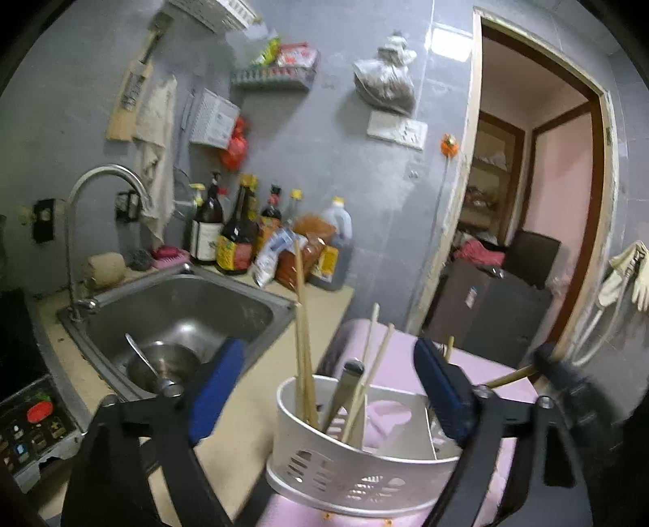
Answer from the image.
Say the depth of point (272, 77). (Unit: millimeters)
560 mm from the camera.
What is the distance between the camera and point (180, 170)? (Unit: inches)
Looks like 22.7 in.
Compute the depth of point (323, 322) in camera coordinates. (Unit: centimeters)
It's about 52.5 cm away.
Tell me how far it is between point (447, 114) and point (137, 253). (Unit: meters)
Looks like 0.950 m.
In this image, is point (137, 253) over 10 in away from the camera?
yes
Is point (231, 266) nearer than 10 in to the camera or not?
no
